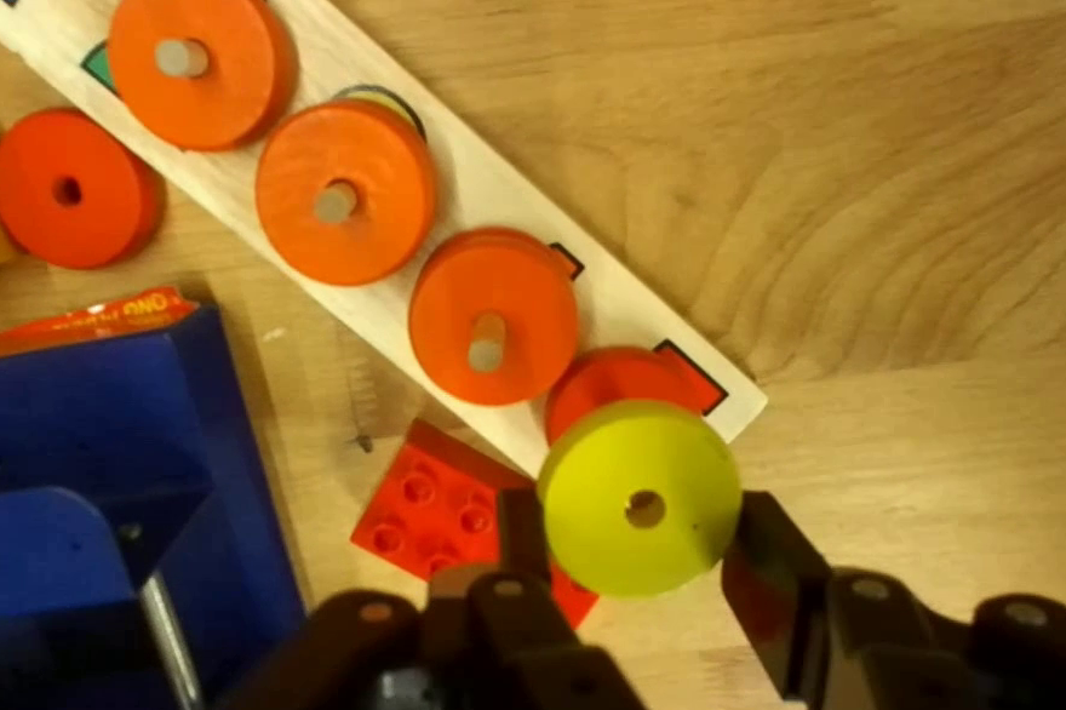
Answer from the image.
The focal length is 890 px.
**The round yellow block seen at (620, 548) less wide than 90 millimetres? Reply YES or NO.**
YES

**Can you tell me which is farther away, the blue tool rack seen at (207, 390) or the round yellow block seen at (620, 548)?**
blue tool rack

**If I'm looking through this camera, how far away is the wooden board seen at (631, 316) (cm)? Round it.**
21

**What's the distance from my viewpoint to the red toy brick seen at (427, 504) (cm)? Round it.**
22

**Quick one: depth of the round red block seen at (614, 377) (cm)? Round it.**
21

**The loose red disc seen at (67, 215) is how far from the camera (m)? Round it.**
0.21

